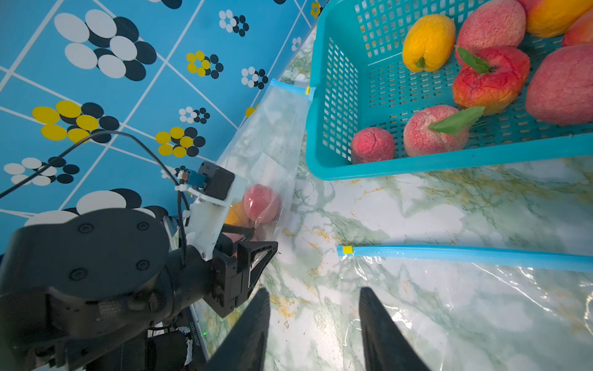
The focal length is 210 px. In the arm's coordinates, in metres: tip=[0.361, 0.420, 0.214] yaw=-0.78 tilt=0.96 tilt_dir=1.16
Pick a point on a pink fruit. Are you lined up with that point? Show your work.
Pink fruit: pixel (373, 144)
Where the gripper would land if lowered straight down: (383, 286)
Error right in the picture ≈ 0.018 m, ignoring height (the point only appears left of the landing spot because of the viewpoint)
Error up in the picture ≈ 0.149 m
Picture right, in the arm's axes = (cos(yaw), sin(yaw)) = (cos(-0.78), sin(-0.78)) = (0.711, -0.703)
Picture up, in the arm's axes = (-sin(yaw), cos(yaw)) = (0.703, 0.711)
Move = error right * picture right + error up * picture up = 0.018 * (0.711, -0.703) + 0.149 * (0.703, 0.711) = (0.118, 0.093) m
New position = tip + move = (0.361, 0.420) + (0.118, 0.093) = (0.479, 0.513) m
Distance to move = sqrt(0.118^2 + 0.093^2) = 0.150 m
Lined up (within 0.02 m)? 0.150 >= 0.02, so no
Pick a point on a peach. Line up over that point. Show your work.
Peach: pixel (495, 25)
Where the gripper would land if lowered straight down: (383, 286)
Error right in the picture ≈ 0.162 m
Error up in the picture ≈ 0.249 m
Picture right, in the arm's axes = (cos(yaw), sin(yaw)) = (cos(-0.78), sin(-0.78)) = (0.711, -0.703)
Picture up, in the arm's axes = (-sin(yaw), cos(yaw)) = (0.703, 0.711)
Move = error right * picture right + error up * picture up = 0.162 * (0.711, -0.703) + 0.249 * (0.703, 0.711) = (0.290, 0.063) m
New position = tip + move = (0.361, 0.420) + (0.290, 0.063) = (0.651, 0.483) m
Distance to move = sqrt(0.290^2 + 0.063^2) = 0.297 m
Already lined up (within 0.02 m)? 0.297 >= 0.02, so no
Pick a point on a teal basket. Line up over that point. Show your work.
Teal basket: pixel (369, 91)
Where the gripper would land if lowered straight down: (383, 286)
Error right in the picture ≈ 0.015 m, ignoring height (the point only appears left of the landing spot because of the viewpoint)
Error up in the picture ≈ 0.281 m
Picture right, in the arm's axes = (cos(yaw), sin(yaw)) = (cos(-0.78), sin(-0.78)) = (0.711, -0.703)
Picture up, in the arm's axes = (-sin(yaw), cos(yaw)) = (0.703, 0.711)
Move = error right * picture right + error up * picture up = 0.015 * (0.711, -0.703) + 0.281 * (0.703, 0.711) = (0.208, 0.189) m
New position = tip + move = (0.361, 0.420) + (0.208, 0.189) = (0.569, 0.609) m
Distance to move = sqrt(0.208^2 + 0.189^2) = 0.281 m
Already lined up (within 0.02 m)? 0.281 >= 0.02, so no
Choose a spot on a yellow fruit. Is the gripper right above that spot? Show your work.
Yellow fruit: pixel (429, 43)
Where the gripper would land if lowered straight down: (383, 286)
Error right in the picture ≈ 0.102 m
Error up in the picture ≈ 0.270 m
Picture right, in the arm's axes = (cos(yaw), sin(yaw)) = (cos(-0.78), sin(-0.78)) = (0.711, -0.703)
Picture up, in the arm's axes = (-sin(yaw), cos(yaw)) = (0.703, 0.711)
Move = error right * picture right + error up * picture up = 0.102 * (0.711, -0.703) + 0.270 * (0.703, 0.711) = (0.262, 0.120) m
New position = tip + move = (0.361, 0.420) + (0.262, 0.120) = (0.623, 0.540) m
Distance to move = sqrt(0.262^2 + 0.120^2) = 0.288 m
Lined up (within 0.02 m)? 0.288 >= 0.02, so no
